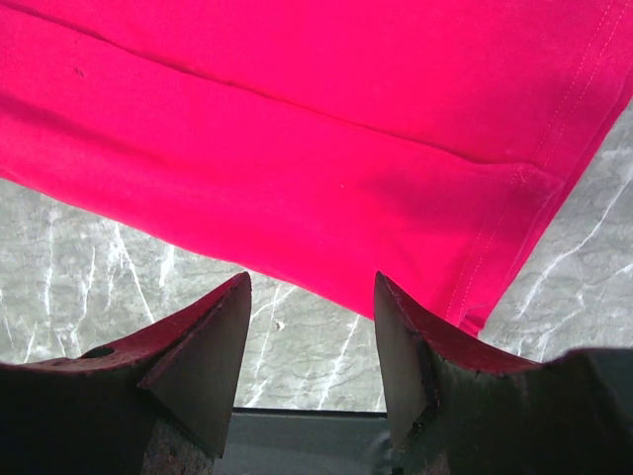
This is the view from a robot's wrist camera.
the red cloth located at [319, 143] distance along gripper axis (cm): 8.5
